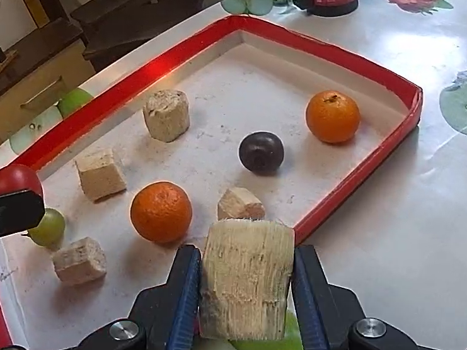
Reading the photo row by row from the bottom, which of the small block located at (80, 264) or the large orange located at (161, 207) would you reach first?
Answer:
the small block
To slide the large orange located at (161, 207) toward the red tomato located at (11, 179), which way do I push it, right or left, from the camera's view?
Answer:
left
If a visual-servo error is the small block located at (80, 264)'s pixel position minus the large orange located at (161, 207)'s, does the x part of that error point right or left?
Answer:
left
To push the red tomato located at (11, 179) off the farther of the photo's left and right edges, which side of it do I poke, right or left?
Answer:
left
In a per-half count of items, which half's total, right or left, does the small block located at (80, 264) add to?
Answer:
left
